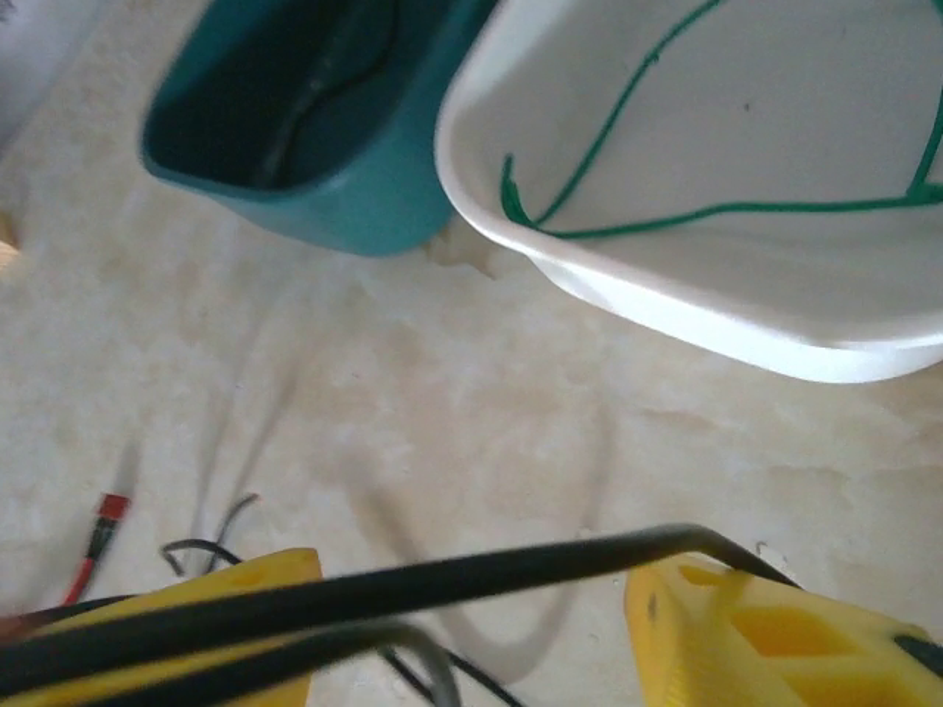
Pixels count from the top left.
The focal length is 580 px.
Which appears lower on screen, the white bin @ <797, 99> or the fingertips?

The fingertips.

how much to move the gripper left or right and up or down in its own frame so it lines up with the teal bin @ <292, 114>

Left: 9.9 cm / up: 5.6 cm.

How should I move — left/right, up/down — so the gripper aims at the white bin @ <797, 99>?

Right: 11.2 cm / up: 6.7 cm.

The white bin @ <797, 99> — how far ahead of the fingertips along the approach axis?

~14.8 cm.

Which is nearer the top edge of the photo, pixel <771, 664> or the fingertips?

The fingertips.

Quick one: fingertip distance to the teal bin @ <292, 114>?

~30.2 cm.

